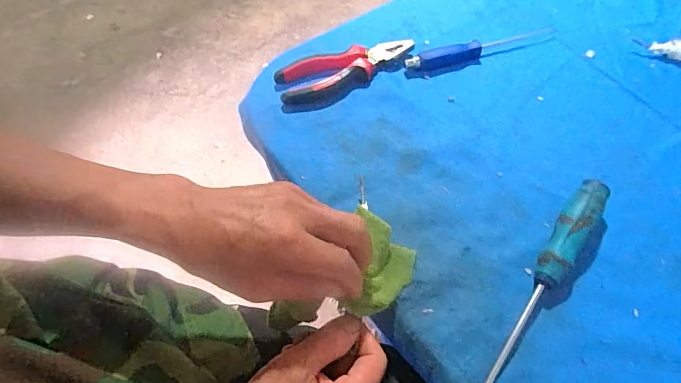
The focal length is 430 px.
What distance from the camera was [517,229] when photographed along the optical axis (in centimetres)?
37.2

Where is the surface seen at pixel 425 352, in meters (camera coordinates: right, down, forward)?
(0.066, 0.125, 0.326)

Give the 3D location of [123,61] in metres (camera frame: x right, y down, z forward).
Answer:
(-0.700, -0.423, 1.474)

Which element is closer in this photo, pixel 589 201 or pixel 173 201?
pixel 173 201

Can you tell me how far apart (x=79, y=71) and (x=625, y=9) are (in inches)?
59.83

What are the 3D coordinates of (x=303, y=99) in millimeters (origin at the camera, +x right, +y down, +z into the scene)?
(-38, -99, 467)

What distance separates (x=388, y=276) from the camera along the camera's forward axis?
1.166 ft

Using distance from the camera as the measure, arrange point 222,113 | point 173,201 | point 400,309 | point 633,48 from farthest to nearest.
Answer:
1. point 222,113
2. point 633,48
3. point 400,309
4. point 173,201

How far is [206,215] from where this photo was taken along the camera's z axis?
11.56 inches

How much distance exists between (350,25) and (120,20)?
137.8cm

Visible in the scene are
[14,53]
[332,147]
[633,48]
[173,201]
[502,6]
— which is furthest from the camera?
[14,53]

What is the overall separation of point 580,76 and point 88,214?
19.45 inches

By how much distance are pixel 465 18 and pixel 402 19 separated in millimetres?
82

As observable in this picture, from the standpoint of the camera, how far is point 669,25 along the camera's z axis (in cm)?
50.4

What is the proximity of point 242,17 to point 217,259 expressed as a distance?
1.46 m

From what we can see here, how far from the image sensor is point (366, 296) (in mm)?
331

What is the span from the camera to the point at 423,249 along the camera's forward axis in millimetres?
368

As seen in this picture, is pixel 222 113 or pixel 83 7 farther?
pixel 83 7

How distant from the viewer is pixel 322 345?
12.21 inches

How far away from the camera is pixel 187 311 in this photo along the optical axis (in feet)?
1.36

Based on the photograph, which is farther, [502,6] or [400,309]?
[502,6]

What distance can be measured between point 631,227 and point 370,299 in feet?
0.81

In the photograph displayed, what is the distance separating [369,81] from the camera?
474 mm
